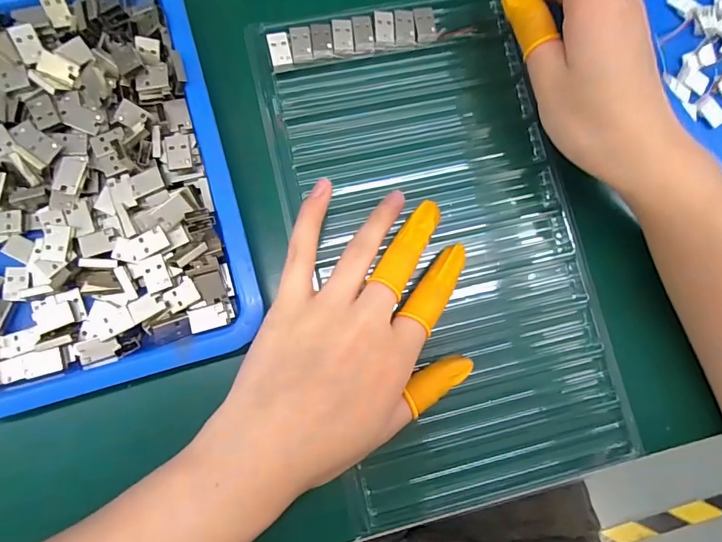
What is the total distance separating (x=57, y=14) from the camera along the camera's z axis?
0.23 m

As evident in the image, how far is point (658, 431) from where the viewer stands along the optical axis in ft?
0.82

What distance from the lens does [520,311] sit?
0.26 m

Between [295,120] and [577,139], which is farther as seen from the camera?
[295,120]

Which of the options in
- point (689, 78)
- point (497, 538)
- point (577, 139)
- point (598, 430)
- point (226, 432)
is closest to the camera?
point (226, 432)

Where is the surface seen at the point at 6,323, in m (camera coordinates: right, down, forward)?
(-0.181, 0.027, 0.225)

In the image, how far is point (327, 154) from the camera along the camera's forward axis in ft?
0.85

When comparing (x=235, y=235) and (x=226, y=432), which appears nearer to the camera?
(x=226, y=432)

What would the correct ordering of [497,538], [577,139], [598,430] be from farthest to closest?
[497,538]
[598,430]
[577,139]

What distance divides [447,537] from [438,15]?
43.1cm

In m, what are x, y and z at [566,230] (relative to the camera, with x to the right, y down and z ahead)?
(0.120, -0.023, 0.257)

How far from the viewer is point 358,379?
0.19 m

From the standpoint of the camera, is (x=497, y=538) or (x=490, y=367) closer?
(x=490, y=367)

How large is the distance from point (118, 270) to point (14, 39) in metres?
0.13

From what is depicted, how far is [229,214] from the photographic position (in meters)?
0.23

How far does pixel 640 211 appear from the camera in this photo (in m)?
0.22

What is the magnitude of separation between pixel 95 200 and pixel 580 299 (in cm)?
27.2

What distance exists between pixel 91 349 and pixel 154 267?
53 millimetres

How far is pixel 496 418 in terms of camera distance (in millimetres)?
257

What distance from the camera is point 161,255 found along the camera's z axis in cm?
22.4

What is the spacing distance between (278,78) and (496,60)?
0.13 m

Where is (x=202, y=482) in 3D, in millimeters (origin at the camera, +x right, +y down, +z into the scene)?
(-64, 86, 179)

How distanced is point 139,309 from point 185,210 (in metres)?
0.06
